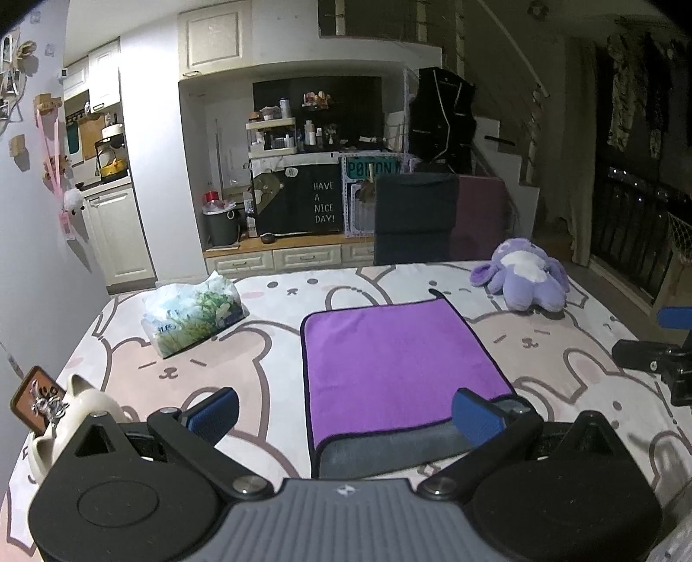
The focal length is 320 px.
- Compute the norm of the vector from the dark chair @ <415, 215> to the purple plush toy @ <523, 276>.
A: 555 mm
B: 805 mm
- B
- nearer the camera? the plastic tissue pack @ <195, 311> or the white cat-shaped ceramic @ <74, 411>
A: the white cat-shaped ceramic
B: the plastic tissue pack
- A
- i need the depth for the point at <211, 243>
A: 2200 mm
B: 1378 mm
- A
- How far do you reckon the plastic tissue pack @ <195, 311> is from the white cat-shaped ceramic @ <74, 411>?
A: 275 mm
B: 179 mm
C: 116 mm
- A
